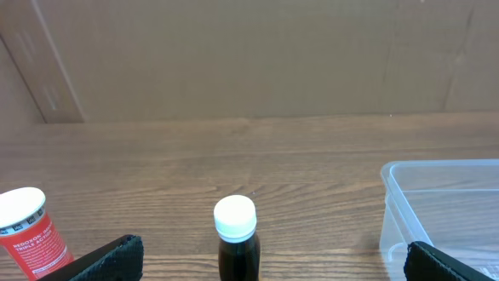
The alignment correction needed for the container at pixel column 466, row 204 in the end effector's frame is 19.4cm right and 9.5cm down.
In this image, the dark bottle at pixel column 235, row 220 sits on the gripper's left.
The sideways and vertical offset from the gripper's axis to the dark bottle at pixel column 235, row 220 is 2.5cm left and 5.0cm down.
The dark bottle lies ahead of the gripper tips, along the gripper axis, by 7.8cm.
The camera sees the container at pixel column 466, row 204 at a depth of 27.6cm.
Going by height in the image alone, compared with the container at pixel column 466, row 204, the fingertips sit lower.
